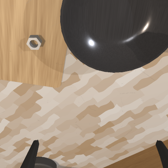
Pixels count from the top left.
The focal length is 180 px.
The range from the camera to the bowl at (121, 21) is 0.26 meters.
Looking through the camera, the spot at pixel (66, 104) is about 0.37 meters away.
The nut at (32, 45) sits 0.28 meters from the camera.
The straight-line distance between the bowl at (121, 21) and the nut at (32, 45) is 0.14 meters.
Judging by eye, the spot at pixel (154, 40) is 0.26 meters from the camera.
